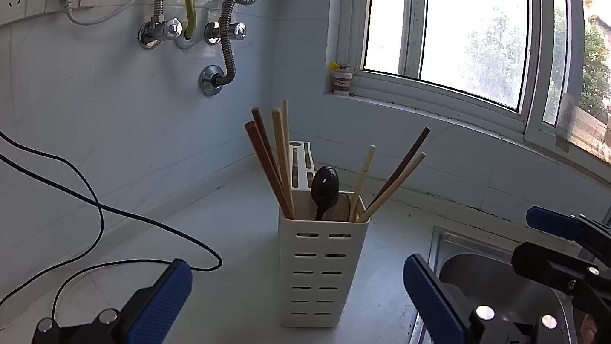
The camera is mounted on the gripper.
- which one closer to camera, the small jar or the cream slotted utensil holder? Reply in plain English.
- The cream slotted utensil holder is in front.
- which one closer to camera, the dark spoon or the steel sink? Reply in plain English.
- The dark spoon is in front.
- Estimate the dark spoon's real width, not how big it looks in the image. Reply in plain English.
- roughly 2.8 cm
- I need the actual distance from the steel sink at (473,286) to the dark spoon at (324,186), not the on-screen one. Reply in plain English.
- It's about 39.9 cm.
